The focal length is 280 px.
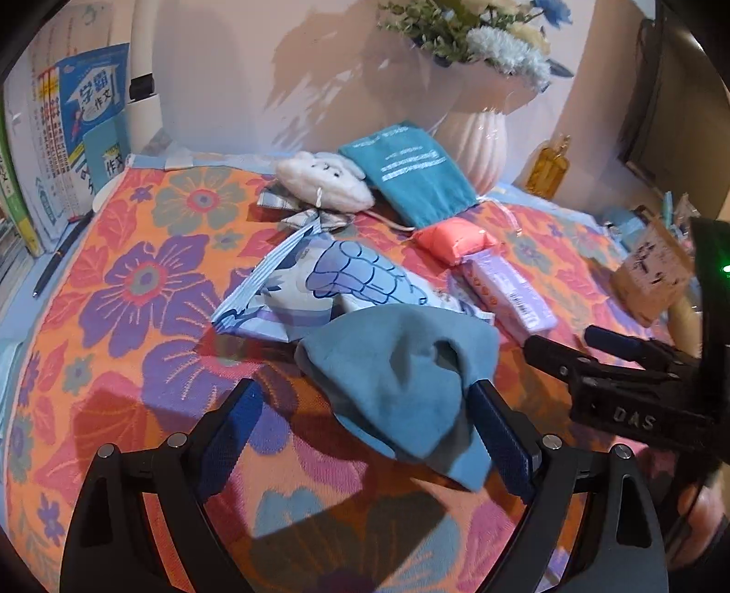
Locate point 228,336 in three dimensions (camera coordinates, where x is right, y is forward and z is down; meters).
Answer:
(-0.077, 0.146, 0.023)

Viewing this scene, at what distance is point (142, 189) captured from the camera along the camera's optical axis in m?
0.207

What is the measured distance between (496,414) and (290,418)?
0.304ft

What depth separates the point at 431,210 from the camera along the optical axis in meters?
0.237

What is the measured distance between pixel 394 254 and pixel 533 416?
156mm

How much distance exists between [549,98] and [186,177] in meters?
0.536

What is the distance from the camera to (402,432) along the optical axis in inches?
3.81

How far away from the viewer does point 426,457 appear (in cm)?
10.0

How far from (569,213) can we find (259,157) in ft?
1.677

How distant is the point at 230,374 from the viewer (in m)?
0.133

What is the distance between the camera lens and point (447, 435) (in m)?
0.101

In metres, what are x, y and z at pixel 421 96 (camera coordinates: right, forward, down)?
(0.079, 0.317, -0.278)

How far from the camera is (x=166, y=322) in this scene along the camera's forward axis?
0.467 feet

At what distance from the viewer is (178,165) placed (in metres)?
0.239

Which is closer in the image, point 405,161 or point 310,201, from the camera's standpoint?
point 310,201

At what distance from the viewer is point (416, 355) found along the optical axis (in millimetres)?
101

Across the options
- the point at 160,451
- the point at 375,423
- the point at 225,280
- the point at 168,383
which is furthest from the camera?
the point at 225,280

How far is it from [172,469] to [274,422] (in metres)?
0.072

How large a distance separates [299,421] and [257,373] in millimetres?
34

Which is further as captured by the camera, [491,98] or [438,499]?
[491,98]

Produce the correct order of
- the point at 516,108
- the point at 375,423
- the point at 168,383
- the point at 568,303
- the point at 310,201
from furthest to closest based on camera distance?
1. the point at 516,108
2. the point at 568,303
3. the point at 310,201
4. the point at 168,383
5. the point at 375,423

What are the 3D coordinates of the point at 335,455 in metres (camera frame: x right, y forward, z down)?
(-0.014, 0.116, 0.073)
